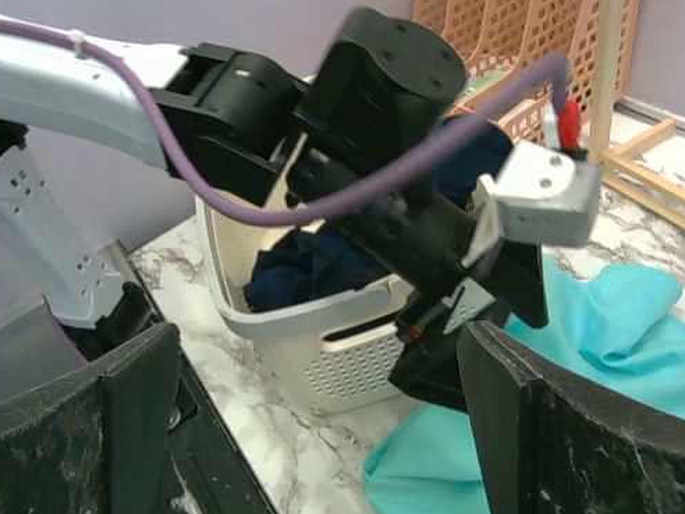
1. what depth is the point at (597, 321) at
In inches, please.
21.3 in from the camera.
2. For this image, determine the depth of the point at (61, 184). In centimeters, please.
79.7 cm or so.
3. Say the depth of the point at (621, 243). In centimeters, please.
Approximately 64.7 cm.
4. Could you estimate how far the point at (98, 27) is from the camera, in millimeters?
It's 719 mm away.
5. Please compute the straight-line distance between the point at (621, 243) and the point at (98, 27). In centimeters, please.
roughly 71.7 cm
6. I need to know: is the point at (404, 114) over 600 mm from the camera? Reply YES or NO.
NO
